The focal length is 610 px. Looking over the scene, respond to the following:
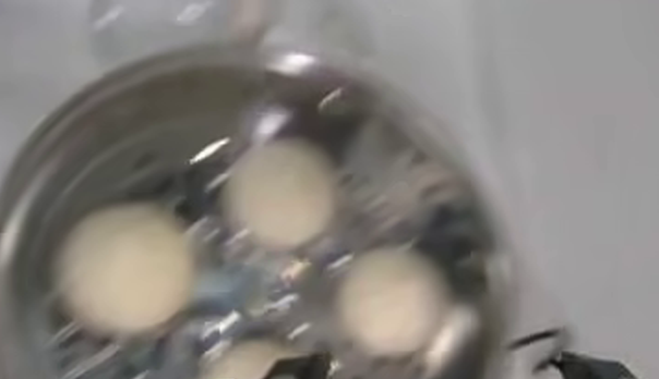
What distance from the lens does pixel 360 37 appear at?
0.674 m

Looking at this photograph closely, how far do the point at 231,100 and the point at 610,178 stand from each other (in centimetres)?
36.3

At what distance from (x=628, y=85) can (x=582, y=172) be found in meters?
0.101

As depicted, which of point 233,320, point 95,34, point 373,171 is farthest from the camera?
point 95,34

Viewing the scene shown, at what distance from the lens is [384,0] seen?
0.700 meters

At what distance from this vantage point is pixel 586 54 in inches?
24.86

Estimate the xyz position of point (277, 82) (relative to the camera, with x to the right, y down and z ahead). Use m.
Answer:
(-0.035, -0.076, 0.448)

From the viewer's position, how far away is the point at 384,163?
1.485ft

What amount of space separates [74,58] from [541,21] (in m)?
0.521

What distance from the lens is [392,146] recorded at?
1.492ft

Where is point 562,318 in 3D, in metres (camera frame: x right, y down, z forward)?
(0.239, 0.133, 0.590)

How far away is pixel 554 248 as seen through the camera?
624mm

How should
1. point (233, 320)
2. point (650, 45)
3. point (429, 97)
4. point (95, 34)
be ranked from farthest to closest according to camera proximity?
point (429, 97) → point (95, 34) → point (650, 45) → point (233, 320)

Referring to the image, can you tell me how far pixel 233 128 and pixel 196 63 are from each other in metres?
0.050

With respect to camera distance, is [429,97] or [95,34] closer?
[95,34]

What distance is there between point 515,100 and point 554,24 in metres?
0.107

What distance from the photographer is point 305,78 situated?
0.449 m

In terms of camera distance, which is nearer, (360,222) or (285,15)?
(360,222)

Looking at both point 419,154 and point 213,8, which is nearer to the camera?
point 419,154

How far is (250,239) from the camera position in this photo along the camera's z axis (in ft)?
1.356

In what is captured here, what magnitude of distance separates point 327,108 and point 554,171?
12.67 inches

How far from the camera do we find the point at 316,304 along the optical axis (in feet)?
1.341

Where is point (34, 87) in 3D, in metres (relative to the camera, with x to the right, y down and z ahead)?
(-0.251, -0.086, 0.566)
